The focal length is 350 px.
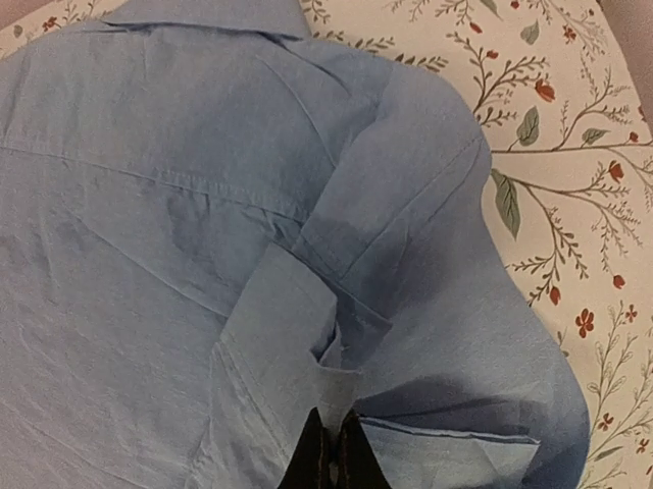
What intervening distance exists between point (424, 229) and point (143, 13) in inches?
9.79

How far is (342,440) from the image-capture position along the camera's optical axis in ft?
0.241

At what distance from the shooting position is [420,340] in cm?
17.2

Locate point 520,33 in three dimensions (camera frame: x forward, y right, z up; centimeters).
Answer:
(18.7, 13.5, 14.7)

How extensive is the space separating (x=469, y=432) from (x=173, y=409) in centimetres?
16.6

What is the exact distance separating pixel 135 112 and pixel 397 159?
162 mm

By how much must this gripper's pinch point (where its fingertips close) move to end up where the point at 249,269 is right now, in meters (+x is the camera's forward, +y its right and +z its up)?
(0.081, -0.042, 0.039)

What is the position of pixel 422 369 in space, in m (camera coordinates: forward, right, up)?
(0.170, 0.049, -0.066)

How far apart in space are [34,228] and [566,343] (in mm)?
351

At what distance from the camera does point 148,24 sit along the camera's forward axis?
0.630ft

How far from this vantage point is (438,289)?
17.4 cm

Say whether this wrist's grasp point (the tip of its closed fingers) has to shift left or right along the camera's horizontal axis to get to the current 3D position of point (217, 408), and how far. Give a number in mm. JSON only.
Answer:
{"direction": "left", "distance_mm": 60}

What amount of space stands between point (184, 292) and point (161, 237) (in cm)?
3.3

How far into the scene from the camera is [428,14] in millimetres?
189

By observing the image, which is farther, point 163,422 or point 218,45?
point 218,45

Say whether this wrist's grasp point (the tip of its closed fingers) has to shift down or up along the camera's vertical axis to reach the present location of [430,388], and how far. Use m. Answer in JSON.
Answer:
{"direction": "down", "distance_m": 0.025}

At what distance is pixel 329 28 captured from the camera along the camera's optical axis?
18.8cm

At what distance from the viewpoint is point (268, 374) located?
16.1cm

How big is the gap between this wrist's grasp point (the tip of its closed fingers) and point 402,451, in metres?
0.096

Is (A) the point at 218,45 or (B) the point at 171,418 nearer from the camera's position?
(B) the point at 171,418

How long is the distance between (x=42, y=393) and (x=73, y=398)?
33 millimetres

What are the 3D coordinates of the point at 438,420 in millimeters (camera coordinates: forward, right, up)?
(166, 59, -96)

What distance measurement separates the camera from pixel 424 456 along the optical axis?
15.9cm

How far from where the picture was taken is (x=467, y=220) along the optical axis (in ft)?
0.571
